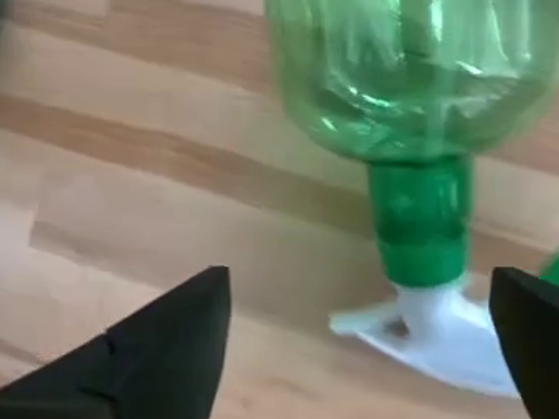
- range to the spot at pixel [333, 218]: 20.2 cm
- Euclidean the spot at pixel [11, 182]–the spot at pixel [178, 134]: 7.5 cm
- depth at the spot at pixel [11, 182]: 22.3 cm
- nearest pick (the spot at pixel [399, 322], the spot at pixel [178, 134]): the spot at pixel [399, 322]
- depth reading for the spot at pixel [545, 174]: 19.0 cm
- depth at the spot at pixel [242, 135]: 20.8 cm
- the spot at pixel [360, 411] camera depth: 20.1 cm
